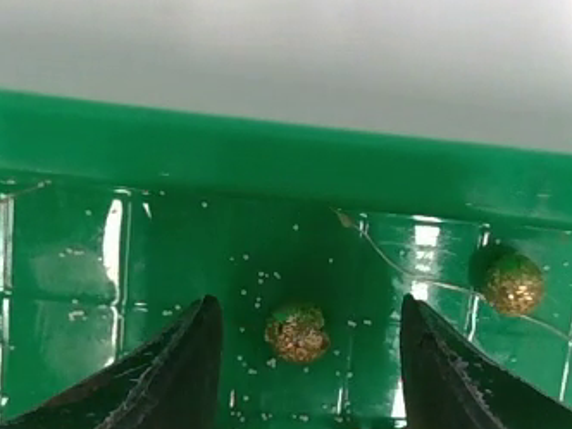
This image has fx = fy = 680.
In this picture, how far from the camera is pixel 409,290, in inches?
6.3
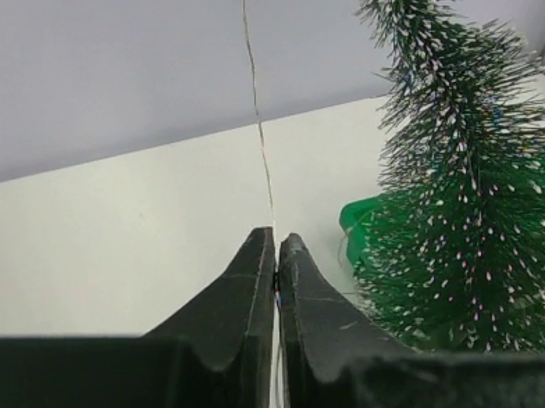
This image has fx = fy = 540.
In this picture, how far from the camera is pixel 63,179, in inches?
23.9
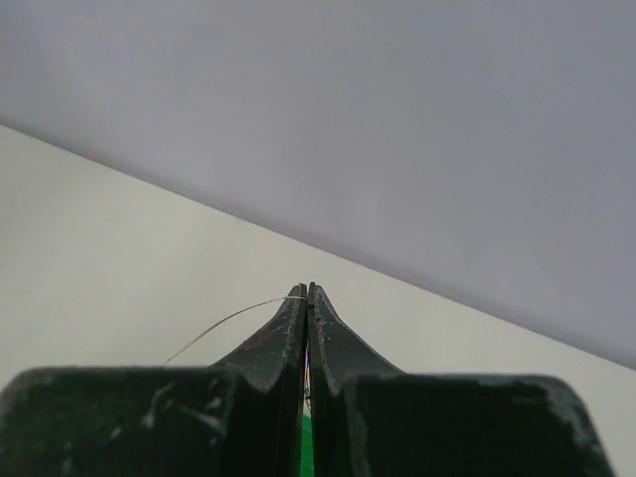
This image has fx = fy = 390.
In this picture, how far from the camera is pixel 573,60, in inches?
11.3
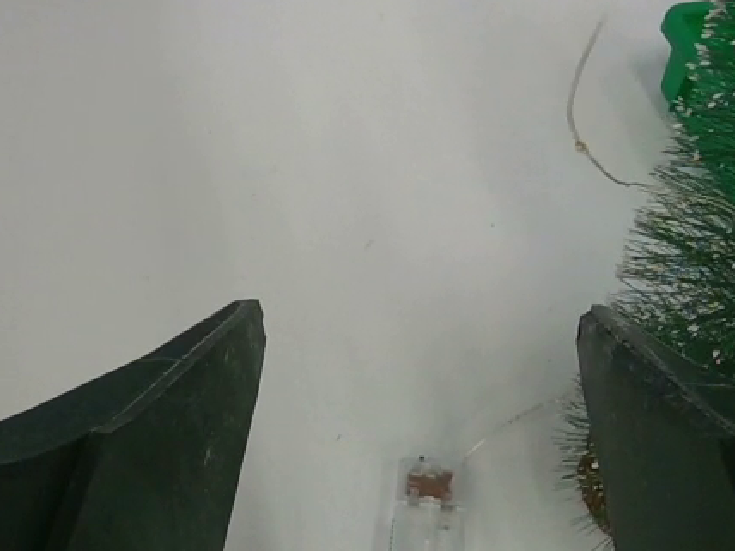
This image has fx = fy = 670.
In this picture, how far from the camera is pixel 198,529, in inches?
4.5
